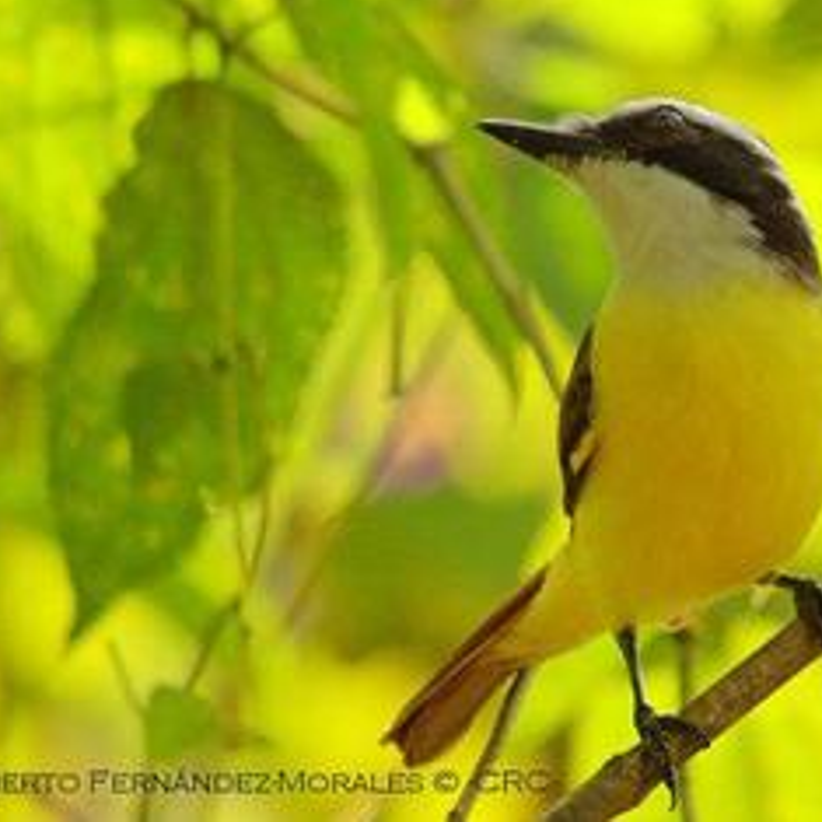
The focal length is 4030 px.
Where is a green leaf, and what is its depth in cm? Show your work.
Position in the image: (190, 337)
Opposite edges: (78, 631), (260, 106)
Size in the image = sqrt((260 - 78)^2 + (631 - 106)^2) = 556 px
Physical size ≈ 12.5 cm
Depth = focal length * physical size / size in the image = 4030 * 12.5 / 556 = 90.6 cm
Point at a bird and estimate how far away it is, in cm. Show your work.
Position in the image: (673, 414)
Opposite edges: (645, 757), (743, 127)
Size in the image = sqrt((743 - 645)^2 + (757 - 127)^2) = 638 px
Physical size ≈ 16.4 cm
Depth = focal length * physical size / size in the image = 4030 * 16.4 / 638 = 103.6 cm
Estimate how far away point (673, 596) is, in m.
1.002
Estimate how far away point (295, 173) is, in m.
0.913
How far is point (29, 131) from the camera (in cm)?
96.1
